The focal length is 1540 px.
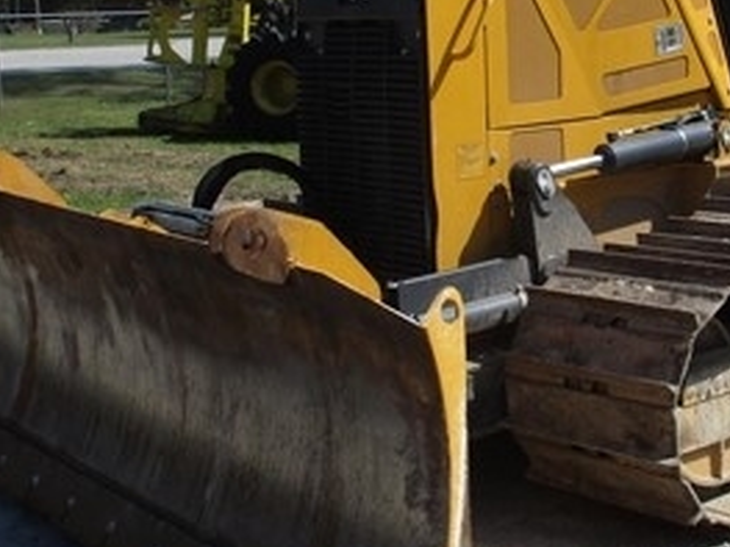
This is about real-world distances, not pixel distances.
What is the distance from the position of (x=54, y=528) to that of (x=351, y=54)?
1.94 meters

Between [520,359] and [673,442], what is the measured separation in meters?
0.60

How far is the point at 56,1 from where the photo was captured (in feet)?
237

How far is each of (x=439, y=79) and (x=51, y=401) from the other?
1948 mm

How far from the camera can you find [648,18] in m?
5.68

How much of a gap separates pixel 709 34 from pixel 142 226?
2280mm

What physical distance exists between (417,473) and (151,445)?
1.43m

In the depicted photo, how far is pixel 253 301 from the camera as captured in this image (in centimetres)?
472

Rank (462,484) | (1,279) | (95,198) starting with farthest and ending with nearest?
(95,198)
(1,279)
(462,484)

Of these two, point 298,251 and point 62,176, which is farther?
point 62,176

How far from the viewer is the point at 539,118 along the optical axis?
5.46m

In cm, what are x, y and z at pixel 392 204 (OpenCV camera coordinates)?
(10, -24, 545)

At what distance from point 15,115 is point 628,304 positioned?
16.9m

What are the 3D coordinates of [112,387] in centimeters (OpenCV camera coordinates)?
(-88, 40, 559)

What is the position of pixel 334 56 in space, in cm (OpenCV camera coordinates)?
(-11, -79, 565)

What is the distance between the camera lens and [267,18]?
709 inches

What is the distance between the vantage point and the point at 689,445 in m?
4.89

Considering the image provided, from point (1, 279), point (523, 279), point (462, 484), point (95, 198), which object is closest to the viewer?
point (462, 484)

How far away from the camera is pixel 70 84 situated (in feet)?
85.2

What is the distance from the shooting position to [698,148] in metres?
5.78

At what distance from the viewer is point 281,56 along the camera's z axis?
17.1m

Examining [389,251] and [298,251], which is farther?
[389,251]

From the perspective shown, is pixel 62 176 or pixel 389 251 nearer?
pixel 389 251
